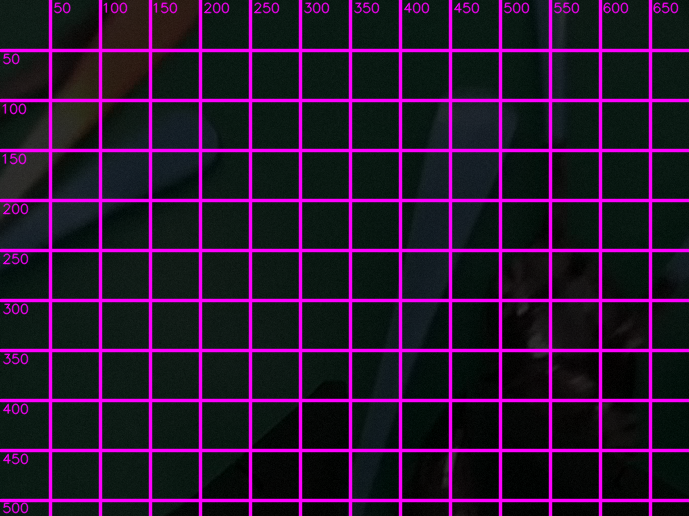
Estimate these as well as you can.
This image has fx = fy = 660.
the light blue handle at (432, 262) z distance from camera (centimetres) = 15.1
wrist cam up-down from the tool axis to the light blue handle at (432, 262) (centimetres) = up 1.2
